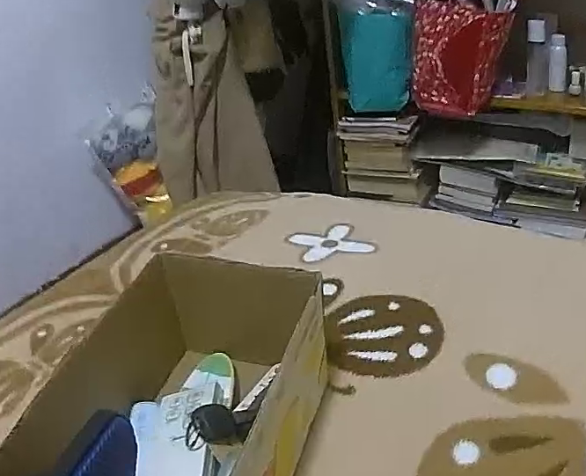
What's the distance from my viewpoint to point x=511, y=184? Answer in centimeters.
127.0cm
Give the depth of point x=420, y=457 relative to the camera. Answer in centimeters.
36.1cm
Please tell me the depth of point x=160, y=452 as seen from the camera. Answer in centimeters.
35.3cm
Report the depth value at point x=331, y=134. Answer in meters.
1.409m
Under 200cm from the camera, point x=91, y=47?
yes
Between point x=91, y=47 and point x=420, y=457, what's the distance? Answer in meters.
1.398m
